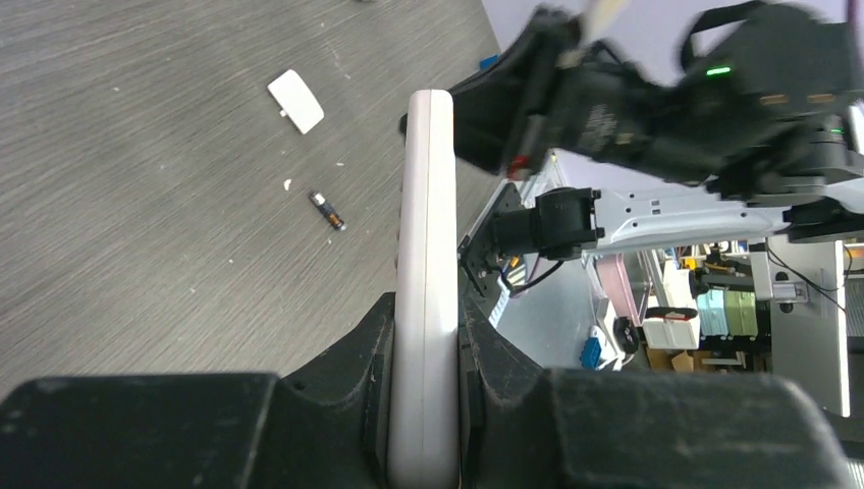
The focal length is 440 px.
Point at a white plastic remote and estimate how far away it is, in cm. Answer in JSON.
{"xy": [428, 183], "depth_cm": 13.4}
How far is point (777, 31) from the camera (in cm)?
20.3
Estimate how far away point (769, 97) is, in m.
0.20
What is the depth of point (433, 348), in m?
0.10
